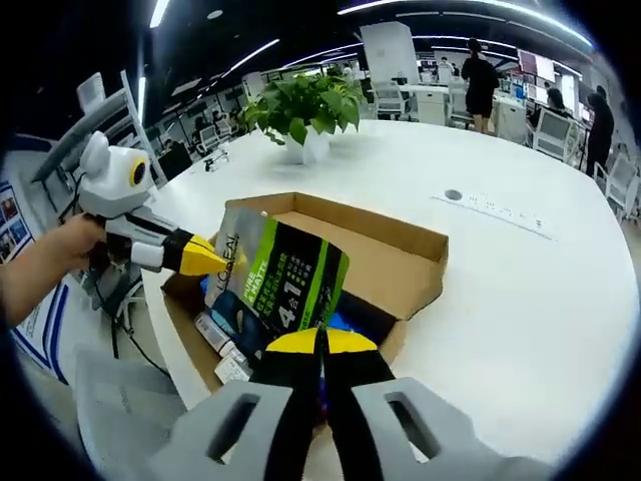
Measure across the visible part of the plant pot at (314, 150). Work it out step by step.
Physical size ≈ 14.1 cm
Opposite edges: (285, 145), (329, 145)
Size in pixels = 329 - 285 = 44 px
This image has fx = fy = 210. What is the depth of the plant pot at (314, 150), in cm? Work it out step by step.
Distance = focal length · physical size / size in pixels = 210 · 14.1 / 44 = 67.3 cm
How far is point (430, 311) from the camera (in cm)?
22.9
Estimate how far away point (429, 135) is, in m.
0.66
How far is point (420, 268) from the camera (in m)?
0.26
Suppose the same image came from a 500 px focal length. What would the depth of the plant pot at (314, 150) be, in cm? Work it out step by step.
Distance = focal length · physical size / size in pixels = 500 · 14.1 / 44 = 160.2 cm
